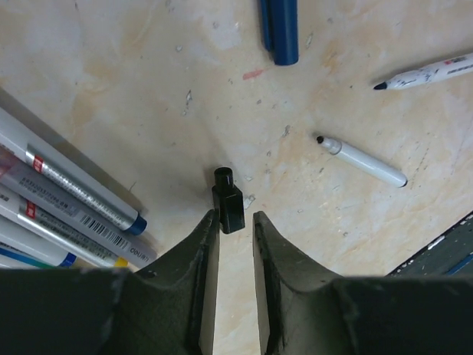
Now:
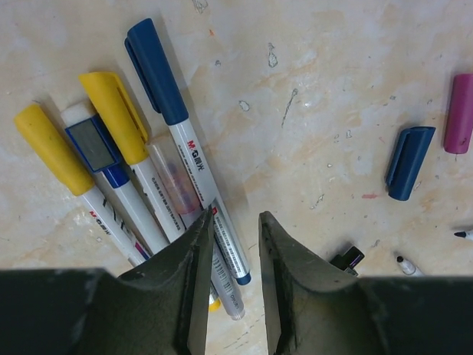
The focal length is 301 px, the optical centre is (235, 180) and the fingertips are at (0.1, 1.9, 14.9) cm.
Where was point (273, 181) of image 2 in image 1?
[113, 96]
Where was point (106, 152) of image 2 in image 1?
out of view
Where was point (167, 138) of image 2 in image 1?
out of view
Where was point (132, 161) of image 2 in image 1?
out of view
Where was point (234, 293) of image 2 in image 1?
[134, 246]
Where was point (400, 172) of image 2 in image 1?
[275, 29]
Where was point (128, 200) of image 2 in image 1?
out of view
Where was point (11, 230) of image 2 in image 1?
out of view
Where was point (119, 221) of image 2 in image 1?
out of view
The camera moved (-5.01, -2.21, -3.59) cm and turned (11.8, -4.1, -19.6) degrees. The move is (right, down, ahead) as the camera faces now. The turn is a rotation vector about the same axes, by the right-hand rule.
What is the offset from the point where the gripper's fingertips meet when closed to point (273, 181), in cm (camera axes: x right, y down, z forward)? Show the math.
In image 1: (113, 96)
Lens distortion: small
Without the rotation = (113, 96) rotated by (-11.8, 4.1, 19.6) degrees = (164, 130)
Shift in x = 164 - 273 = -109 px
Pixels from centre = 164 - 235 = -71 px
Depth = (focal length * move right - pixels from centre * move ahead) / shift = (301 * (-5.01) - (-71) * (-3.59)) / (-109) = (-1508.01 - 254.89) / (-109) = -1762.9 / (-109) = 16.2 cm
Right of the camera = (x - centre x) * depth / focal length = (273 - 235) * 16.2 / 301 = 2.0 cm
Down from the camera = (y - centre y) * depth / focal length = (181 - 180) * 16.2 / 301 = 0.1 cm
Offset = (right, down, depth) - fingertips = (2.0, 0.1, 16.2) - (0.1, 1.9, 14.9) = (1.9, -1.8, 1.3) cm
Between the fingers? no
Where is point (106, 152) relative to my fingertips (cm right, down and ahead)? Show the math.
In image 1: out of view, so can't triangulate
Depth by eye ≈ 13.0 cm
Right of the camera = (x - centre x) * depth / focal length = (106 - 235) * 13.0 / 301 = -5.6 cm
Down from the camera = (y - centre y) * depth / focal length = (152 - 180) * 13.0 / 301 = -1.2 cm
Offset = (right, down, depth) - fingertips = (-5.6, -1.2, 13.0) - (0.1, 1.9, 14.9) = (-5.7, -3.1, -1.9) cm
Between the fingers? no
